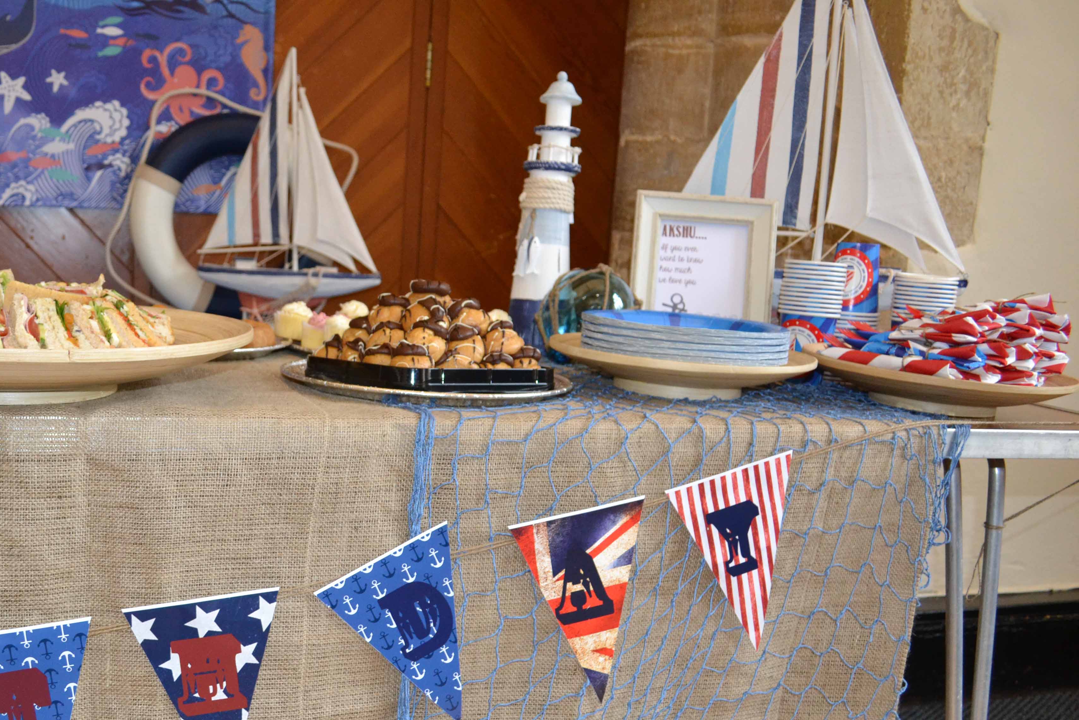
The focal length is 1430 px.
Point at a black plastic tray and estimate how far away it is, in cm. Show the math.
Pixel: (431, 376)
Endpoints: (305, 370), (551, 384)
Size in pixels = √((551 - 305)² + (384 - 370)²) = 246 px
Real size ≈ 29.4 cm
Distance from the camera = focal length × real size / size in pixels = 1430 × 29.4 / 246 = 170.9 cm
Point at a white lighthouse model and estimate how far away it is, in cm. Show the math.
Pixel: (546, 209)
Endpoints: (526, 338), (564, 72)
Size in pixels = √((564 - 526)² + (338 - 72)²) = 269 px
Real size ≈ 38.5 cm
Distance from the camera = focal length × real size / size in pixels = 1430 × 38.5 / 269 = 204.7 cm
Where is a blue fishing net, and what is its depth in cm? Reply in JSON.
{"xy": [671, 636], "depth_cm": 178.5}
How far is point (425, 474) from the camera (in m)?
1.633
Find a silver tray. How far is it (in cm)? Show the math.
Pixel: (418, 395)
Endpoints: (283, 377), (564, 395)
Size in pixels = √((564 - 283)² + (395 - 377)²) = 282 px
Real size ≈ 34.8 cm
Distance from the camera = focal length × real size / size in pixels = 1430 × 34.8 / 282 = 176.5 cm
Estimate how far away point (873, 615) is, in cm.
184.9
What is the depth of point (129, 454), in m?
1.560
